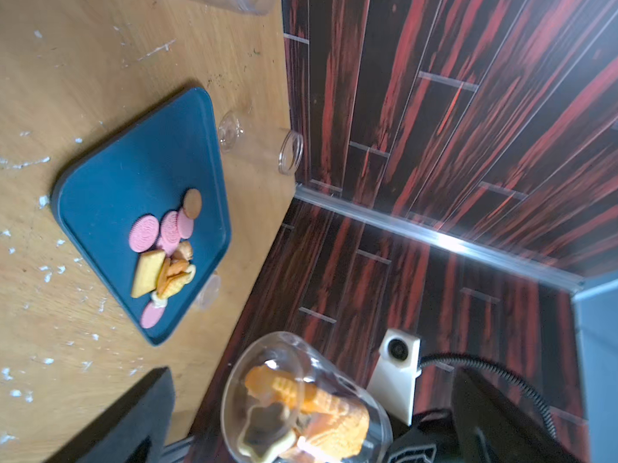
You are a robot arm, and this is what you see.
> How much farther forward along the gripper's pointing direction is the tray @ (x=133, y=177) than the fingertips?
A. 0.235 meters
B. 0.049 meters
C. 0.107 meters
A.
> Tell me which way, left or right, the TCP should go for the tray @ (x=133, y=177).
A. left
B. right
A.
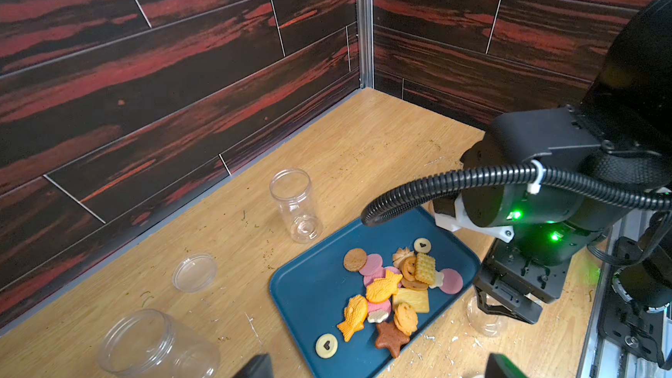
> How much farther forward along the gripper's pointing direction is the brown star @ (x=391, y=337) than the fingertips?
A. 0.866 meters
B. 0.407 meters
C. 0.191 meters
C.
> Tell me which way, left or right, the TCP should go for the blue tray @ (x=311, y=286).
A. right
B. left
B.
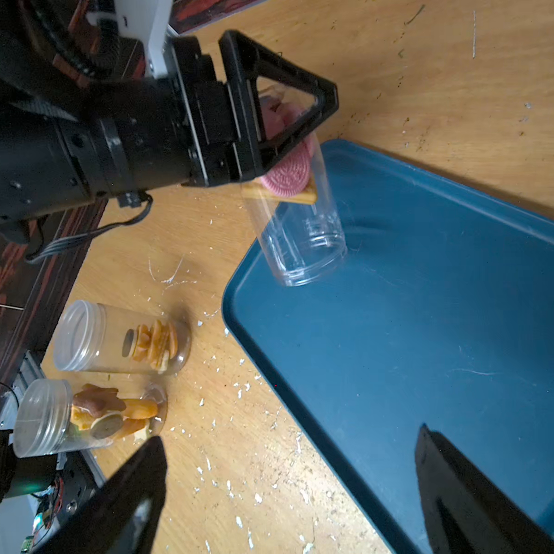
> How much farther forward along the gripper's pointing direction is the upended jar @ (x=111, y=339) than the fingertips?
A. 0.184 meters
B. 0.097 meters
A.
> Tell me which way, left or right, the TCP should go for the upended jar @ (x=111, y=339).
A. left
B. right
A.
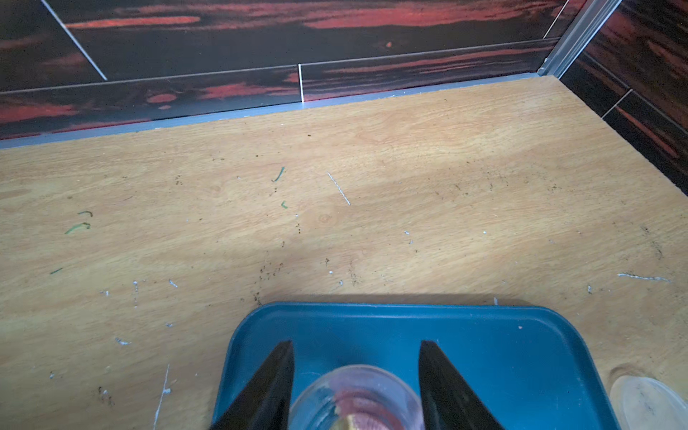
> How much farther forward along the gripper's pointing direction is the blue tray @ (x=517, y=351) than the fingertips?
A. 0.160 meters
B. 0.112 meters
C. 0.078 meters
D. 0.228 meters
C.
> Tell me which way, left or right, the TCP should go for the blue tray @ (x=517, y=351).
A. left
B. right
B.
